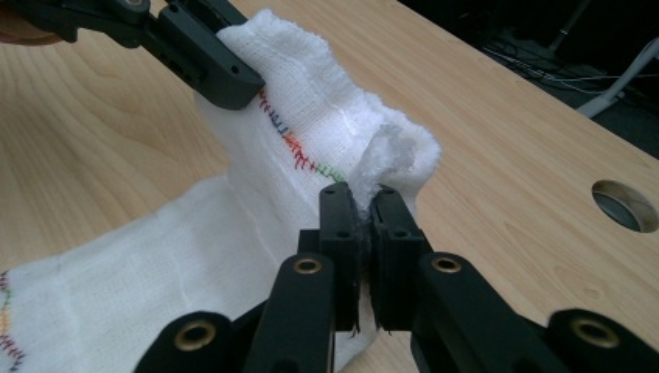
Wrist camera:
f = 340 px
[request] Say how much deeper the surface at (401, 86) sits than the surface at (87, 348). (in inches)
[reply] 6.4 inches
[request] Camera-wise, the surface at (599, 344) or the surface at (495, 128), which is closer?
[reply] The surface at (599, 344)
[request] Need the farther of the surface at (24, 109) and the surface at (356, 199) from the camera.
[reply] The surface at (24, 109)
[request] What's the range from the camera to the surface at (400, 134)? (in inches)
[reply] 4.0 inches
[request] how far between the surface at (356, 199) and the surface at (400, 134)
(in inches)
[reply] 1.0 inches
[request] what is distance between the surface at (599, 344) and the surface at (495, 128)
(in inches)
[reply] 11.0 inches
